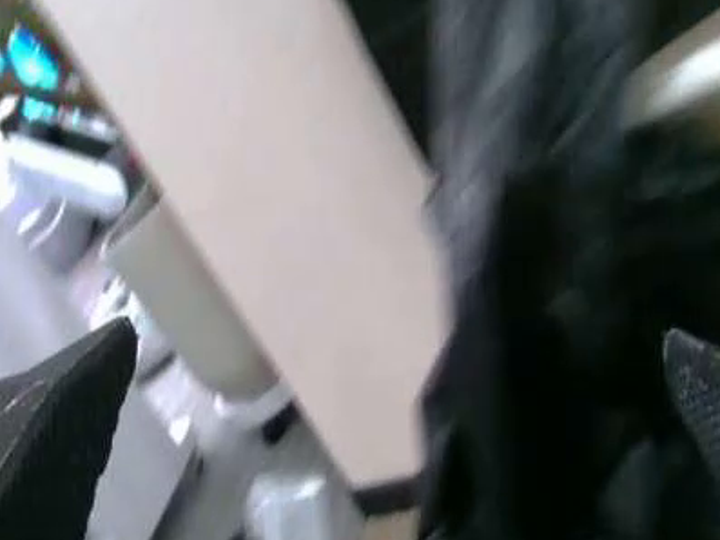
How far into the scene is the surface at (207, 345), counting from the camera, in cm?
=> Approx. 126.5cm.
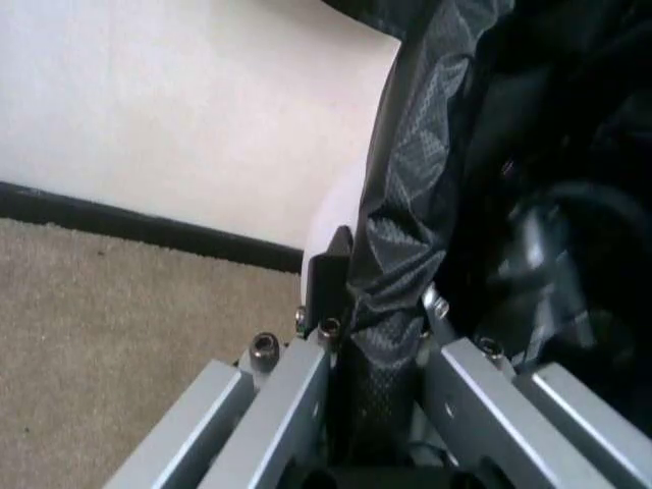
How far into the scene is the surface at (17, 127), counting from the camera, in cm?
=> Approx. 43.2cm.
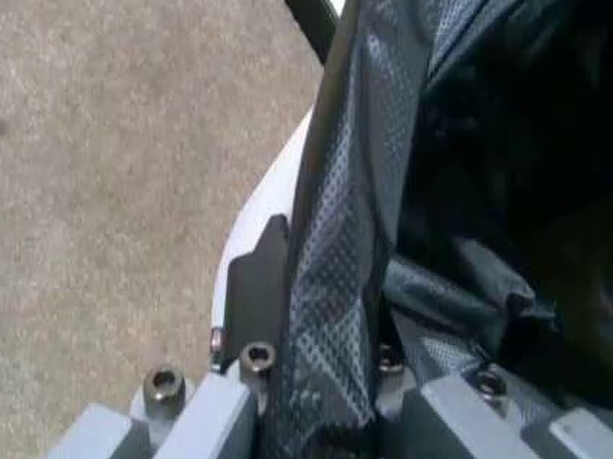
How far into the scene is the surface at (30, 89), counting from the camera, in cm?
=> Approx. 36.9cm.
